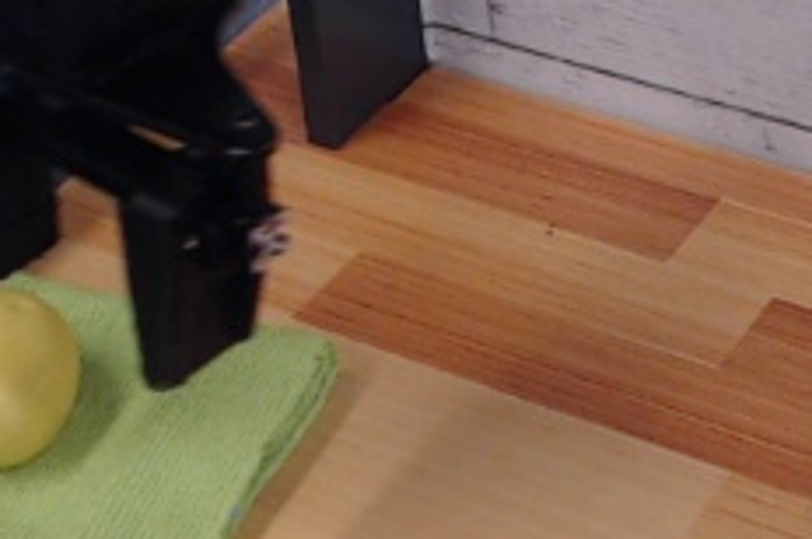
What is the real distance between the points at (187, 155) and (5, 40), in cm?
3.9
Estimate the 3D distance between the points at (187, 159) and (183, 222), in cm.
1.2
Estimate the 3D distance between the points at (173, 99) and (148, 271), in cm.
3.4
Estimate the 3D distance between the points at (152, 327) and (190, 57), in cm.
5.3
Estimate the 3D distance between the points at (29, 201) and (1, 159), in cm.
1.4
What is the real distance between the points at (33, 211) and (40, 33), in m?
0.075
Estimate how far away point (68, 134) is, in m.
0.411
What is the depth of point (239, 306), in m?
0.434
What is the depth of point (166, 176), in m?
0.396
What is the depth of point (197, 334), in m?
0.428
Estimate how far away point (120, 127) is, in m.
0.413
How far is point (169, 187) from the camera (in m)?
0.394
